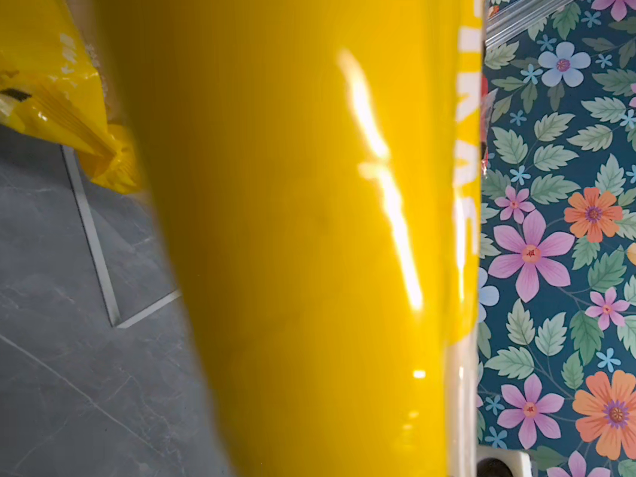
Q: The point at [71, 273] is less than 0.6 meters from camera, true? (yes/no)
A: yes
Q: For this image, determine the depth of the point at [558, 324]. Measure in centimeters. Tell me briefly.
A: The point at [558, 324] appears at a camera distance of 56.3 centimeters.
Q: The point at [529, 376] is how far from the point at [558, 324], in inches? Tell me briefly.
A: The point at [558, 324] and the point at [529, 376] are 3.5 inches apart.
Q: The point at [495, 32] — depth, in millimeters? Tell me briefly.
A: Seen from the camera, the point at [495, 32] lies at a depth of 713 millimeters.
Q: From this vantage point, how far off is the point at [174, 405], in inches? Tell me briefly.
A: From the viewpoint of this photo, the point at [174, 405] is 16.7 inches away.
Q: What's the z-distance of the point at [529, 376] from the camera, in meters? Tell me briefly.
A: In this image, the depth of the point at [529, 376] is roughly 0.561 meters.
